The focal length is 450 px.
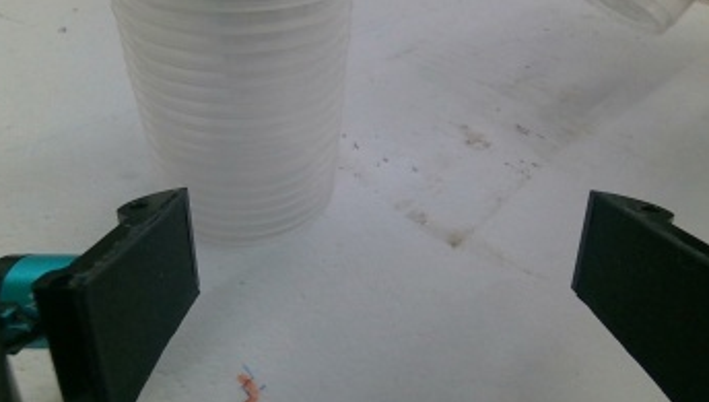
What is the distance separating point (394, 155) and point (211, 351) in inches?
4.78

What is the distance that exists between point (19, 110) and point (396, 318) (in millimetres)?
201

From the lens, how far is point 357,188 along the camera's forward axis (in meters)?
0.191

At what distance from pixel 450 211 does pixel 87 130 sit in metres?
0.167

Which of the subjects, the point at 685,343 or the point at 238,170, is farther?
the point at 238,170

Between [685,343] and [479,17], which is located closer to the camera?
[685,343]

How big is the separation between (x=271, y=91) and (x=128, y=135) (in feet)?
0.364

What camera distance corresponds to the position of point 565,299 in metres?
0.158

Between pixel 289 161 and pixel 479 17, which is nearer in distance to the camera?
pixel 289 161

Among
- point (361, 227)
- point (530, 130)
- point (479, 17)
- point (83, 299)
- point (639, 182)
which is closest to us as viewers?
point (83, 299)

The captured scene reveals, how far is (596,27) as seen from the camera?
0.378 meters

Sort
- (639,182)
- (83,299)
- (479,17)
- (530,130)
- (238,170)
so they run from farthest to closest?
(479,17) → (530,130) → (639,182) → (238,170) → (83,299)

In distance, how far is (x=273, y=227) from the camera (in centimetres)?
16.1

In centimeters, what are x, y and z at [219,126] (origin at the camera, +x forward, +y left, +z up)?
(13.0, 3.9, 2.2)

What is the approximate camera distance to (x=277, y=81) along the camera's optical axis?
0.124 meters

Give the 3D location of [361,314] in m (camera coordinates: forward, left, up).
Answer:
(0.145, -0.002, -0.037)

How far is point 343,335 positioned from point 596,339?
0.275 feet

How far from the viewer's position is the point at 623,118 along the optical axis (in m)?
0.264

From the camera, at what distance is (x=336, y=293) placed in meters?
0.150

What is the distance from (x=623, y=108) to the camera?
0.273 m

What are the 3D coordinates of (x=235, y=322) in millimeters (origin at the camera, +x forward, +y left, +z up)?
(138, 37, -38)

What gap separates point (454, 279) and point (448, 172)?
62mm

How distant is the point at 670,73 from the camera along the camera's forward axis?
12.69 inches
